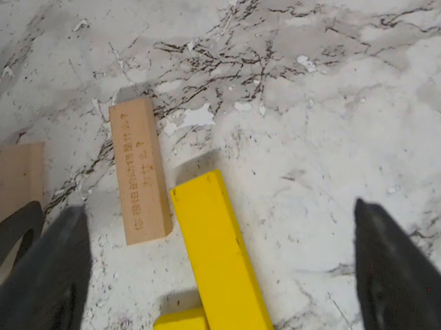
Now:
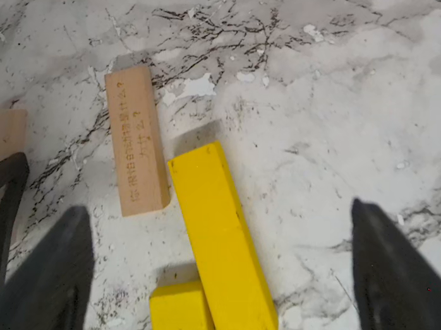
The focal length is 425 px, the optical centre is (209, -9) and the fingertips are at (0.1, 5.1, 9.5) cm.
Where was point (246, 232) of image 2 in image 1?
[246, 257]
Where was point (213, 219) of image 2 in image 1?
[214, 245]
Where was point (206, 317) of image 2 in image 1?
out of view
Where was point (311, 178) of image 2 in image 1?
[308, 204]
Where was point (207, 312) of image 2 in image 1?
out of view
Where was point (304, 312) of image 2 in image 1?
out of view
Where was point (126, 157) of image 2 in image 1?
[130, 187]
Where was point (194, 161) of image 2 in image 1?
[195, 189]
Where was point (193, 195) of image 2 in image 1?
[195, 222]
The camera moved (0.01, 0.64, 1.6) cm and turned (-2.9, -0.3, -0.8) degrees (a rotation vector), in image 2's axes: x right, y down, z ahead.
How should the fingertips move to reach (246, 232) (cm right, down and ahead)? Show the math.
Match in image 1: (246, 257)
Lens distortion: small
Corrected for the turn = (246, 257) rotated by (2.9, 0.3, 0.8) degrees = (244, 229)
Shift in y = 229 - 232 = -3 px, too small to triangulate
Depth by eye ≈ 22.4 cm
Right of the camera ≈ 1.9 cm
Down from the camera ≈ 11.9 cm
From the fingertips = (right, down, depth) - fingertips = (1.9, 11.9, 22.4) - (0.1, 5.1, 9.5) = (1.8, 6.8, 12.9) cm
Would closing now pinch that exact spot? no
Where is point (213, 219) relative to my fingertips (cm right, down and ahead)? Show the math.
Match in image 1: (214, 245)
Lens distortion: small
Corrected for the turn = (214, 245) rotated by (2.9, 0.3, 0.8) degrees = (213, 217)
Shift in y = 217 - 219 = -2 px, too small to triangulate
Depth by eye ≈ 22.7 cm
Right of the camera ≈ 0.2 cm
Down from the camera ≈ 11.4 cm
From the fingertips = (right, down, depth) - fingertips = (0.2, 11.4, 22.7) - (0.1, 5.1, 9.5) = (0.1, 6.3, 13.2) cm
Would closing now pinch that exact spot? no
